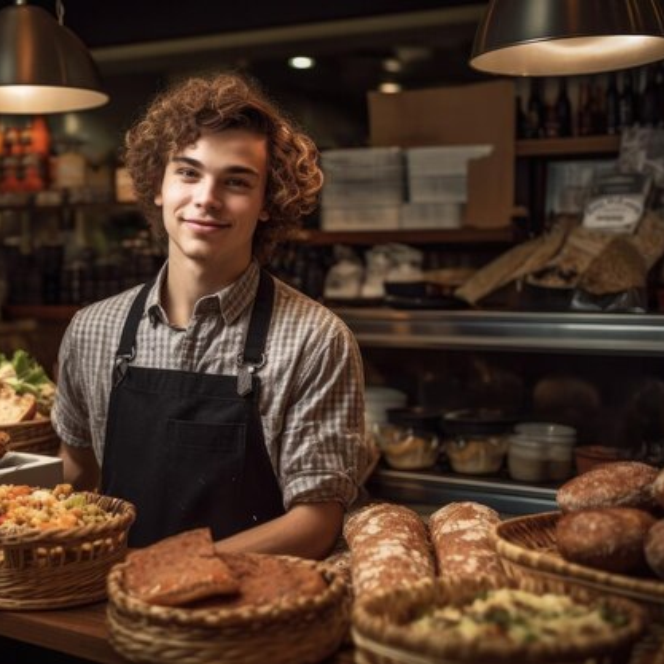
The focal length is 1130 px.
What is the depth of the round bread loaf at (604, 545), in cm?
168.3
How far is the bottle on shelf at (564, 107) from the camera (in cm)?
476.2
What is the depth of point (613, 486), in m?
1.894
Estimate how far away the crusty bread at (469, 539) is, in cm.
204.7
